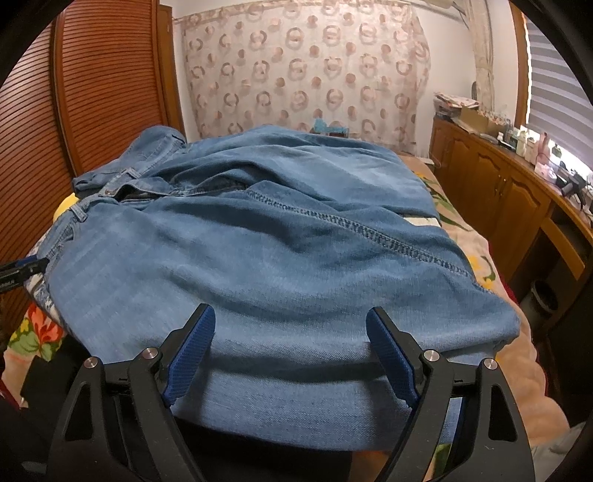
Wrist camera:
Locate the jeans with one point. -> (x=278, y=241)
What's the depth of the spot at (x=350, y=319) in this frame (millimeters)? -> 138
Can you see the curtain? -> yep
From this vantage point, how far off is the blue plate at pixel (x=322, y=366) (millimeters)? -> not in the image
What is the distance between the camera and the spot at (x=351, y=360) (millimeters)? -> 106
